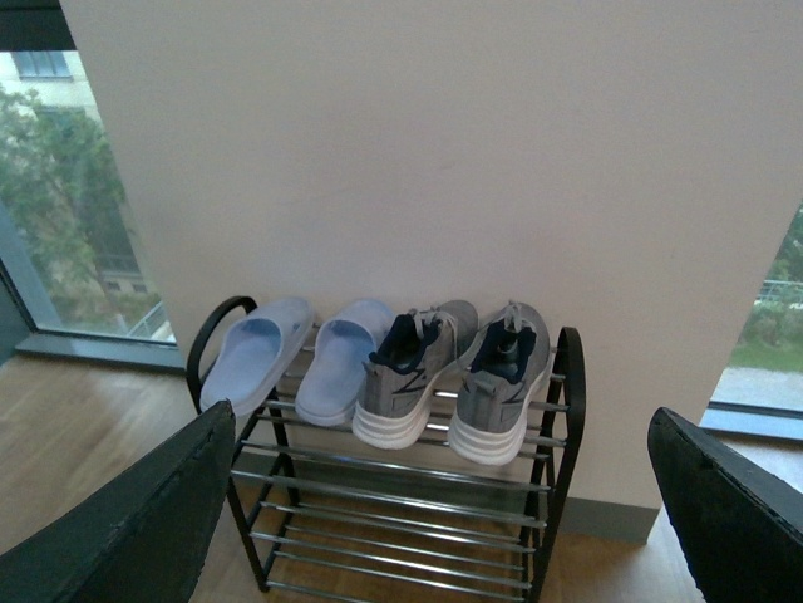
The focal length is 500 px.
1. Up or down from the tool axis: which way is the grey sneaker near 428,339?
Down
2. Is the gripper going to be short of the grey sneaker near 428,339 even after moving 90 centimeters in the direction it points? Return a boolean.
False
